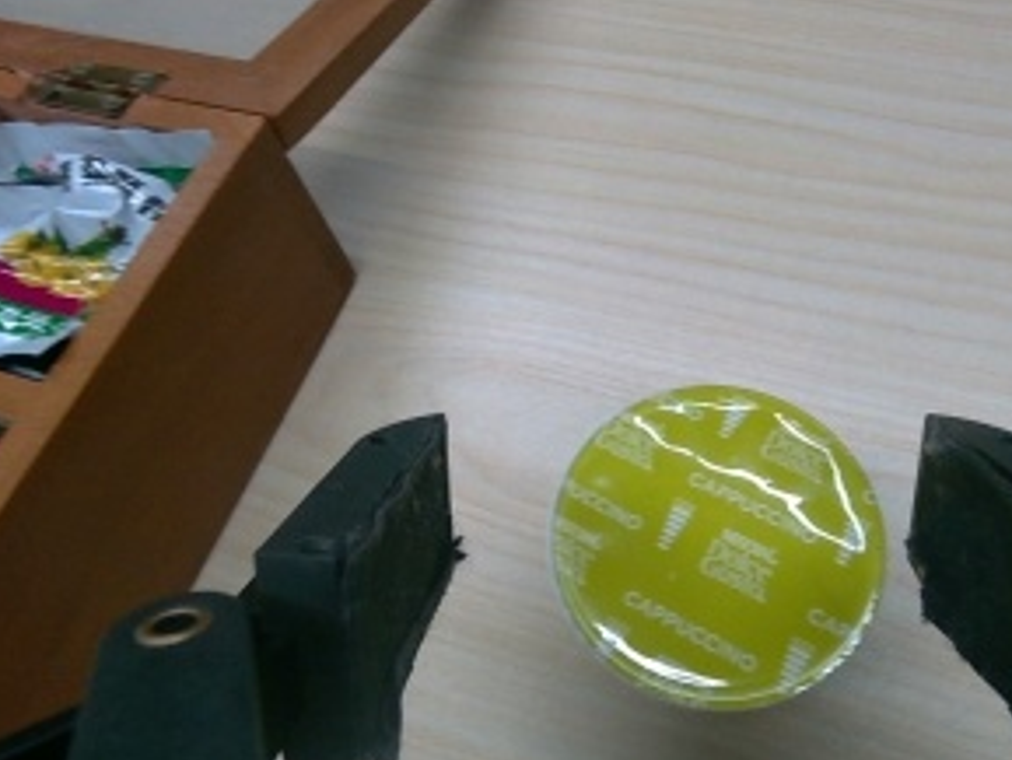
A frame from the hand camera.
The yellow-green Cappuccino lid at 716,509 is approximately 5.2 centimeters in width.
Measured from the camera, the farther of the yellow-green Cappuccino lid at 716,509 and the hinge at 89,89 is the hinge.
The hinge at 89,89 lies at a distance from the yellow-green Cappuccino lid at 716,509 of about 15.3 centimeters.
